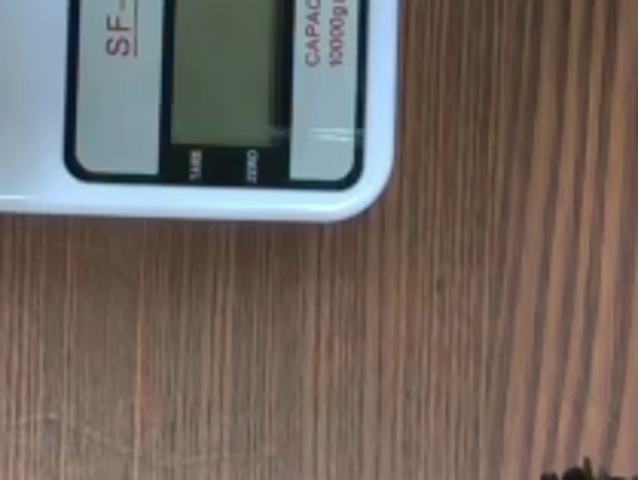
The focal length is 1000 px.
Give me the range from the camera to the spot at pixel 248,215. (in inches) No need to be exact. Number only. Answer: 7
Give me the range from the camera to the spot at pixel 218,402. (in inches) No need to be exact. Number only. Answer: 8
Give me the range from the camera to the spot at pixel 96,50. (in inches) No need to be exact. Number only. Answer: 7
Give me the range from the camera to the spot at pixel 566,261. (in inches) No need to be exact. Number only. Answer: 9
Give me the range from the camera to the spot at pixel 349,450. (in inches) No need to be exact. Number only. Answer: 8
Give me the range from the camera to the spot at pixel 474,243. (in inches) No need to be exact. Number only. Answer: 8
